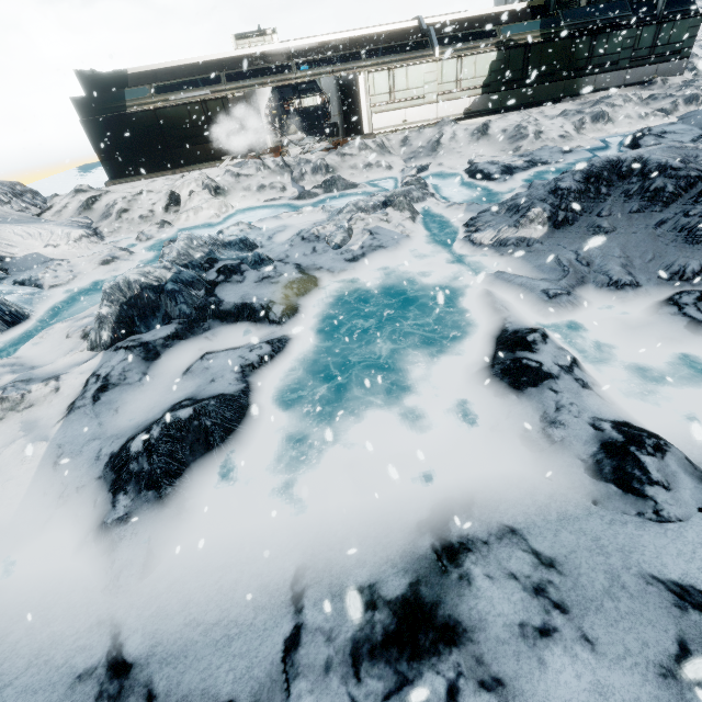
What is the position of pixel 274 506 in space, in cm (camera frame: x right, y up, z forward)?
(-88, -179, 405)

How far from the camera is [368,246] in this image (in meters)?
9.05

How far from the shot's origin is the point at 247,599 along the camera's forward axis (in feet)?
10.4

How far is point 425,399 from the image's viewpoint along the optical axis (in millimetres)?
5023

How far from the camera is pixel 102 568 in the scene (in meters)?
3.66

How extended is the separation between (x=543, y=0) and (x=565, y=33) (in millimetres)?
3209

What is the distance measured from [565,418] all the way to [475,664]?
276 cm

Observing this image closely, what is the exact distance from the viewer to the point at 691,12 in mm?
18547

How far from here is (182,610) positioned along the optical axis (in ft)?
10.4

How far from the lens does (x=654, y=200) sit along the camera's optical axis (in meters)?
7.07

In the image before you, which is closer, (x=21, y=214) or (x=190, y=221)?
(x=190, y=221)

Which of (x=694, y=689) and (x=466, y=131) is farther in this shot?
(x=466, y=131)

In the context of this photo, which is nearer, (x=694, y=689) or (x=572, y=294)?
(x=694, y=689)

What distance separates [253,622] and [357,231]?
8919mm

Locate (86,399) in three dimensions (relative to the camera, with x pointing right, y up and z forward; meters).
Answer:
(-4.18, -0.77, 5.54)

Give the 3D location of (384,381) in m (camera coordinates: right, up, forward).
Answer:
(0.53, -0.48, 5.56)

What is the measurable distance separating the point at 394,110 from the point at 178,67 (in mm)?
11669

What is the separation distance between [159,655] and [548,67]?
26635 mm

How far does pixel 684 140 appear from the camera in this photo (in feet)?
42.1

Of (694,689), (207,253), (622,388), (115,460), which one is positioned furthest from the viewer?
(207,253)

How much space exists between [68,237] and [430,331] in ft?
45.2

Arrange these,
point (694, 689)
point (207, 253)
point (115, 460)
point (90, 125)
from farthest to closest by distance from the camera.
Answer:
point (90, 125), point (207, 253), point (115, 460), point (694, 689)

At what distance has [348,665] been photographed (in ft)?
8.39
